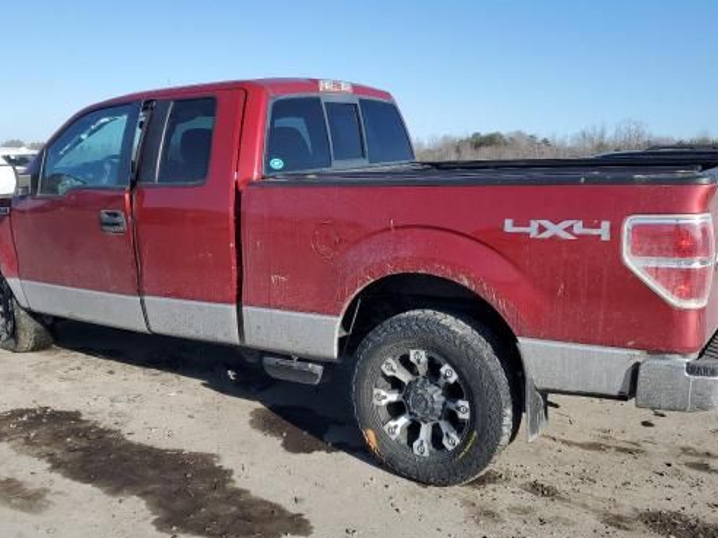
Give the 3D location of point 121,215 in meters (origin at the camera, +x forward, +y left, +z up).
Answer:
(4.96, 1.60, 0.36)

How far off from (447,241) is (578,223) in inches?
25.8

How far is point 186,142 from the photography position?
188 inches

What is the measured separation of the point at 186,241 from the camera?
181 inches

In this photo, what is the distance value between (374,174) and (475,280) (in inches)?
44.1

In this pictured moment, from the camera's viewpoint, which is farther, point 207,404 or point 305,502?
point 207,404

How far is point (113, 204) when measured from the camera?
16.5ft

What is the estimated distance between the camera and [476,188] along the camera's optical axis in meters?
3.49

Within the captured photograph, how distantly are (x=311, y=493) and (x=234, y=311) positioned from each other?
125 centimetres

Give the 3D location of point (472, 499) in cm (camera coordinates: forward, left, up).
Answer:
(376, -59, -120)

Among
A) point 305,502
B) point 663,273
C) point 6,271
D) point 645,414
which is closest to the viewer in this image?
point 663,273

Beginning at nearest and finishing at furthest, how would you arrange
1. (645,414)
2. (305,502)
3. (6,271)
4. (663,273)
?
(663,273), (305,502), (645,414), (6,271)

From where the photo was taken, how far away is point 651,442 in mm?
4459

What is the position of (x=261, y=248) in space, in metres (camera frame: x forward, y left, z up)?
(4.28, 0.57, 0.12)

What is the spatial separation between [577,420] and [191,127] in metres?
3.20

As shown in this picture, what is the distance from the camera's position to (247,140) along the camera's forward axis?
4451 mm

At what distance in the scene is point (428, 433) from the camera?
3869 mm

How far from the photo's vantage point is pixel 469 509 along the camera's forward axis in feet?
12.0

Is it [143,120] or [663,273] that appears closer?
[663,273]

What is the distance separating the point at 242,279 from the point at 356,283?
0.85 m

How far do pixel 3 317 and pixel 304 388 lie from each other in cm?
303

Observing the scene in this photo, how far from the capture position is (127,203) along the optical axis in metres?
4.93

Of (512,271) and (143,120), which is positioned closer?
(512,271)
